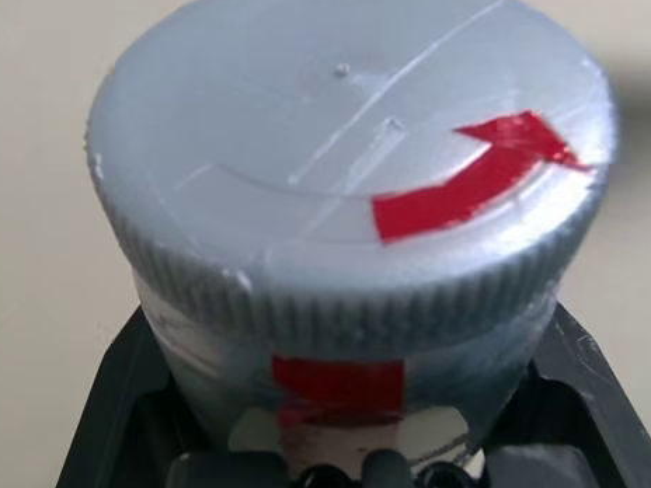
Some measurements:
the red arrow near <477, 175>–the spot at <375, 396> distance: 0.026 meters
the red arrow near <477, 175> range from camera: 0.057 meters
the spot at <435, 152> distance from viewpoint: 0.059 meters
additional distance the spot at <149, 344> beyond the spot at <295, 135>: 0.026 meters
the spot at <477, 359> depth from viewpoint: 0.062 meters
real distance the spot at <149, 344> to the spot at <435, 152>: 0.054 meters
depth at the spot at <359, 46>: 0.069 meters
